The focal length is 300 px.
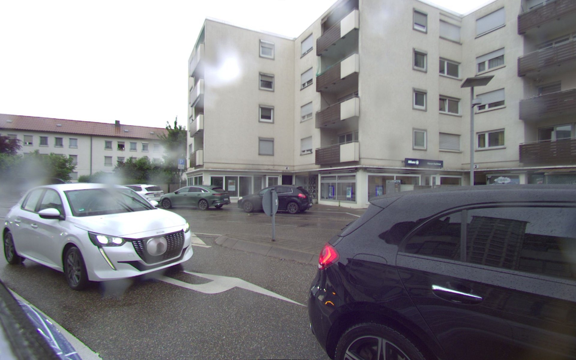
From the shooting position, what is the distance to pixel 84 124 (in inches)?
2086

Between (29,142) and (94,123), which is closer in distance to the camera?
(29,142)

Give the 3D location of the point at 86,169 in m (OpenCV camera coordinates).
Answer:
(-32.46, -1.51, 49.39)

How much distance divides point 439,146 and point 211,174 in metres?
17.4

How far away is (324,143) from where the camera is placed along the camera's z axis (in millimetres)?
23242

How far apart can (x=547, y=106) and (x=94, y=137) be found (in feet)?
189

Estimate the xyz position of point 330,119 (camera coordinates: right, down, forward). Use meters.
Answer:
(3.35, -4.07, 21.24)

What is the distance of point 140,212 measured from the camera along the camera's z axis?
492 centimetres

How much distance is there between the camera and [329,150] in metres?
23.2

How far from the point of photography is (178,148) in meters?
36.5

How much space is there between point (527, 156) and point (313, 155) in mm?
13971

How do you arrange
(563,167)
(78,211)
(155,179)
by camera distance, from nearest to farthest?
1. (78,211)
2. (563,167)
3. (155,179)

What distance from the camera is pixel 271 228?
33.5 ft

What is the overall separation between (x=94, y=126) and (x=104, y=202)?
57267mm

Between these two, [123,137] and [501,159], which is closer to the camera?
[501,159]

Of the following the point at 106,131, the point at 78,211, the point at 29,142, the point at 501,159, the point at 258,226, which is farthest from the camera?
the point at 106,131

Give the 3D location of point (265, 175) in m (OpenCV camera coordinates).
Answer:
(-1.57, -0.30, 25.73)

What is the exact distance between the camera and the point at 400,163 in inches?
799

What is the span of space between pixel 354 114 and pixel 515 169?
450 inches

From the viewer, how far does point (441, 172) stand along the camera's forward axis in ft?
72.4

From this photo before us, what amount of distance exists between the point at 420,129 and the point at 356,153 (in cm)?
589

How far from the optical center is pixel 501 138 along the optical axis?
69.2 feet

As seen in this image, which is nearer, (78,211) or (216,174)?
(78,211)
